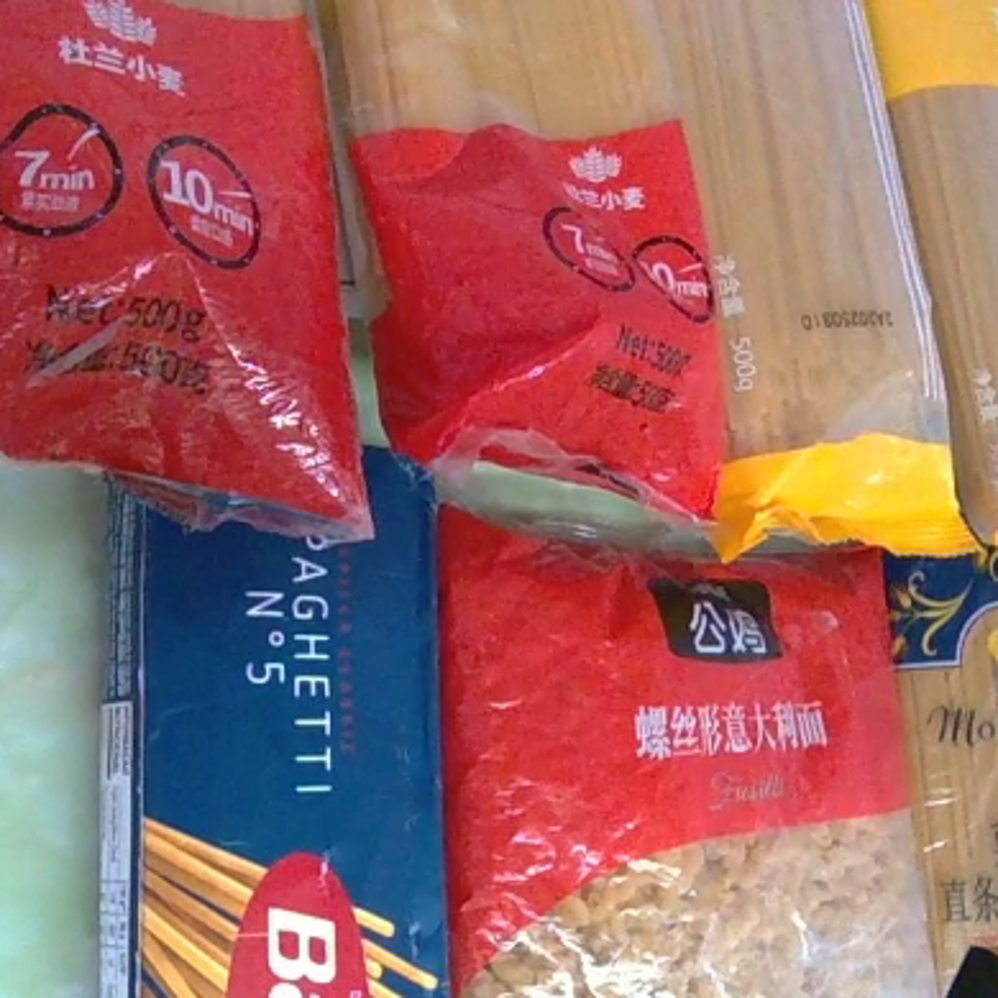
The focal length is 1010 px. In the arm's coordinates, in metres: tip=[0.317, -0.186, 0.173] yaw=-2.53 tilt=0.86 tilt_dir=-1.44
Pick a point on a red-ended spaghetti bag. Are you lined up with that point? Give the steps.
Red-ended spaghetti bag: at (90, 236)
Where the gripper would land if lowered vertically: (175, 879)
Error right in the image ≈ -0.036 m
Error up in the image ≈ 0.092 m
Image right, in the arm's axes = (cos(yaw), sin(yaw)) = (cos(-2.53), sin(-2.53)) = (-0.819, -0.574)
Image up, in the arm's axes = (-sin(yaw), cos(yaw)) = (0.574, -0.819)
Move = error right * image right + error up * image up = -0.036 * (-0.819, -0.574) + 0.092 * (0.574, -0.819) = (0.082, -0.055) m
New position = tip + move = (0.317, -0.186) + (0.082, -0.055) = (0.399, -0.241) m
Distance to move = sqrt(0.082^2 + (-0.055)^2) = 0.099 m
Lined up (within 0.02 m)? 0.099 >= 0.02, so no
